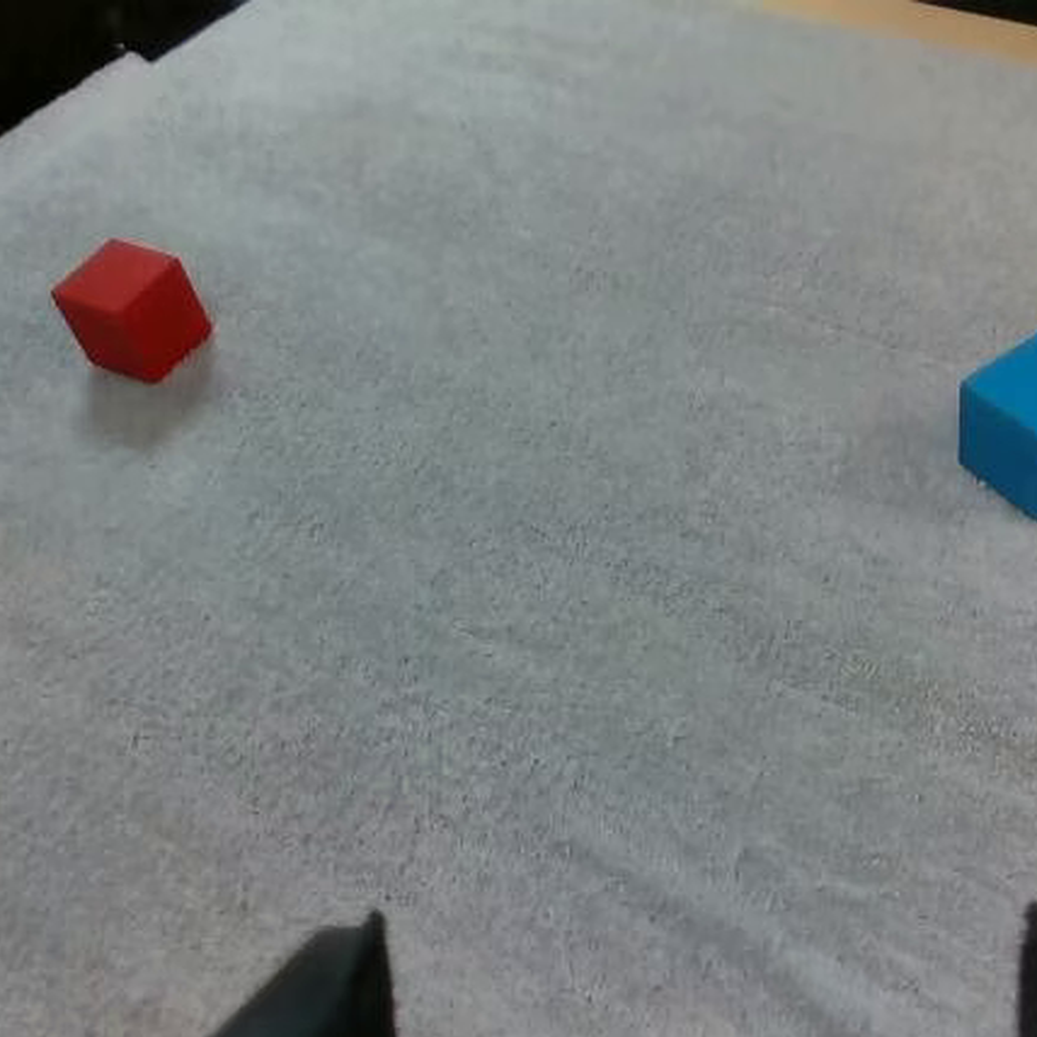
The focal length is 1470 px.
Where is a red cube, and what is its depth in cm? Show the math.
Position in the image: (132, 308)
Opposite edges: (84, 353), (183, 267)
Size in pixels = sqrt((183 - 84)^2 + (353 - 267)^2) = 131 px
Actual size ≈ 5.7 cm
Distance from the camera = focal length * actual size / size in pixels = 1470 * 5.7 / 131 = 64.0 cm
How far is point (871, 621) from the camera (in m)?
0.494
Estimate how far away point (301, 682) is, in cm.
51.0
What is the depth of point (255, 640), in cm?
52.5
